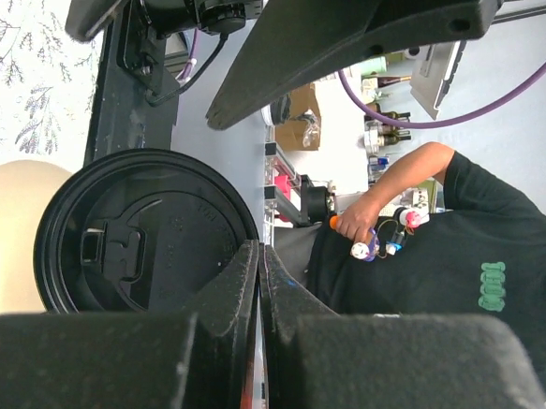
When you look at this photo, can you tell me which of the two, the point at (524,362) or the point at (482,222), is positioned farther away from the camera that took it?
point at (482,222)

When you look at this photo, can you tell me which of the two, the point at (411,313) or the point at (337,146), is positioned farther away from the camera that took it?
point at (337,146)

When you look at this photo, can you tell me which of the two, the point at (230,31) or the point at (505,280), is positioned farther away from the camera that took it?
point at (505,280)

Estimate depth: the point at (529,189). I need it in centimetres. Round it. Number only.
233

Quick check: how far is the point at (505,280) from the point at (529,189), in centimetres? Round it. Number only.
182

